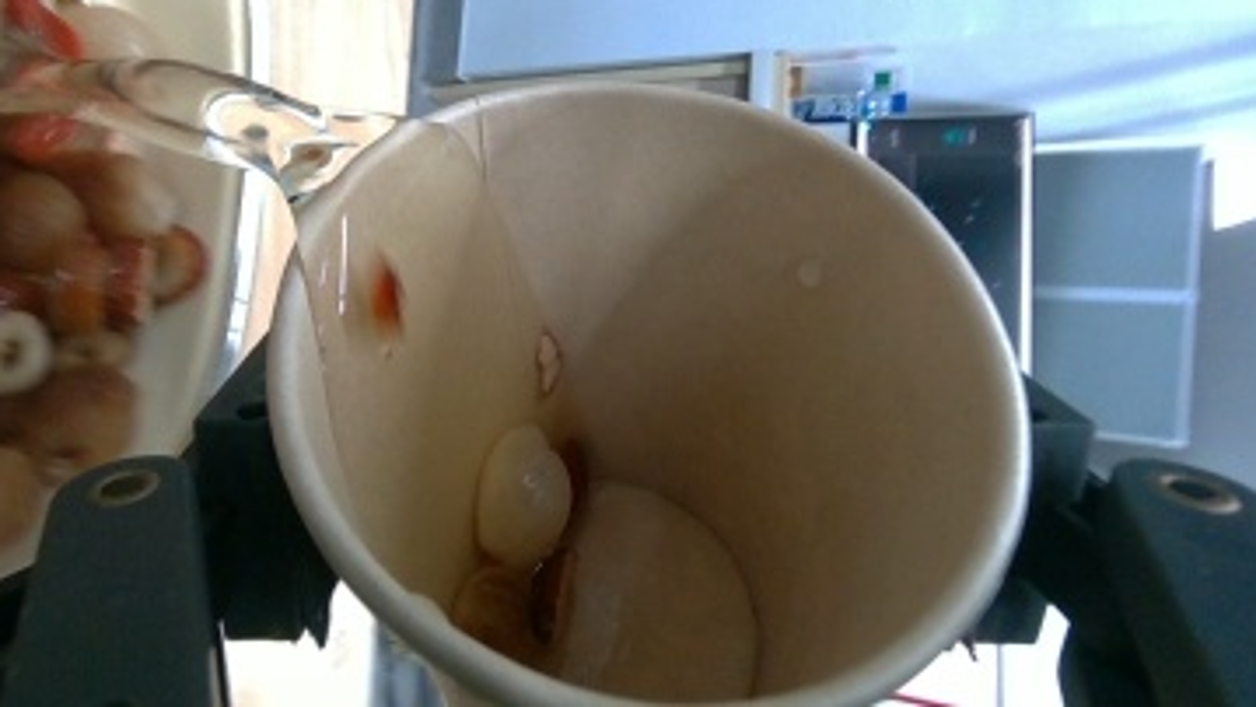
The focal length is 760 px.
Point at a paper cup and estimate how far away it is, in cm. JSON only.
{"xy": [771, 341], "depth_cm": 10.5}
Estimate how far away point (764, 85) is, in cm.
136.5
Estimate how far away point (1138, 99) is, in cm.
143.2
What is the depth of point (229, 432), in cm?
7.2
